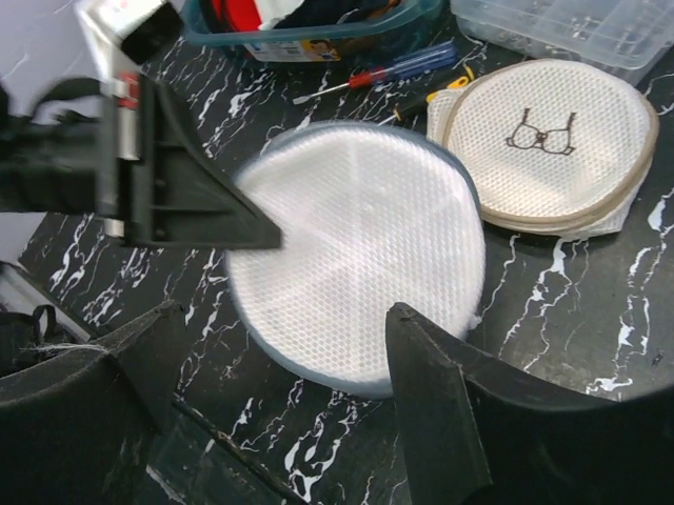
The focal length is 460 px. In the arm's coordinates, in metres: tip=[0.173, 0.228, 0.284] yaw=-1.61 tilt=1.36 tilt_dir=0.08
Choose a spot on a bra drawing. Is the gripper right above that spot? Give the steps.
Bra drawing: pixel (552, 141)
Where the gripper would land: (445, 410)
Error right in the image ≈ 0.126 m
Error up in the image ≈ 0.212 m
Image right, in the arm's axes = (cos(yaw), sin(yaw)) = (cos(-1.61), sin(-1.61)) = (-0.039, -0.999)
Image up, in the arm's axes = (-sin(yaw), cos(yaw)) = (0.999, -0.039)
Move = error right × image right + error up × image up = 0.126 × (-0.039, -0.999) + 0.212 × (0.999, -0.039) = (0.207, -0.134) m
New position = tip + move = (0.173, 0.228) + (0.207, -0.134) = (0.380, 0.094) m
Length of the move = √(0.207² + (-0.134)²) = 0.247 m
Lined up (within 0.02 m)? 0.247 ≥ 0.02, so no
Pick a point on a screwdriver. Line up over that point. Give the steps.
Screwdriver: pixel (437, 57)
Where the gripper would land: (445, 410)
Error right in the image ≈ 0.047 m
Error up in the image ≈ 0.364 m
Image right, in the arm's axes = (cos(yaw), sin(yaw)) = (cos(-1.61), sin(-1.61)) = (-0.039, -0.999)
Image up, in the arm's axes = (-sin(yaw), cos(yaw)) = (0.999, -0.039)
Move = error right × image right + error up × image up = 0.047 × (-0.039, -0.999) + 0.364 × (0.999, -0.039) = (0.362, -0.061) m
New position = tip + move = (0.173, 0.228) + (0.362, -0.061) = (0.535, 0.167) m
Length of the move = √(0.362² + (-0.061)²) = 0.367 m
Already lined up (within 0.02 m)? 0.367 ≥ 0.02, so no
